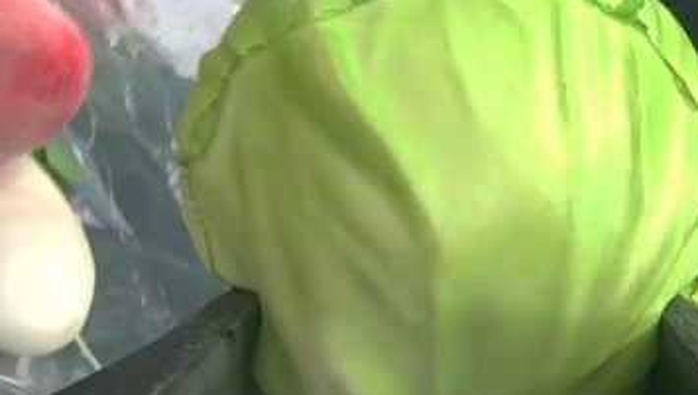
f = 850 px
Query: Order the surface at 134,327 and the surface at 286,61 by distance to the camera: which is closest? Answer in JSON.
Result: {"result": "surface at 286,61"}
Query: Along the viewing direction, how far away is the surface at 539,164, in m? Answer in JSON.
Result: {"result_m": 0.108}
Query: At what distance from the camera does the surface at 472,333 appear, in m? Answer in JSON.
Result: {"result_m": 0.112}
Query: How far away from the viewer does the surface at 181,374 sit, in m? Answer in JSON.
Result: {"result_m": 0.100}
Query: How far does the surface at 636,162 lie from the point of view of this shot, in m? Answer in JSON.
Result: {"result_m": 0.111}
Query: Give me the range from the camera to the surface at 634,61. [m] Answer in JSON.
Result: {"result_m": 0.112}
Query: Could you work out the distance between the surface at 134,327 and the surface at 286,61, in m? Answer in JSON.
Result: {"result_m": 0.390}
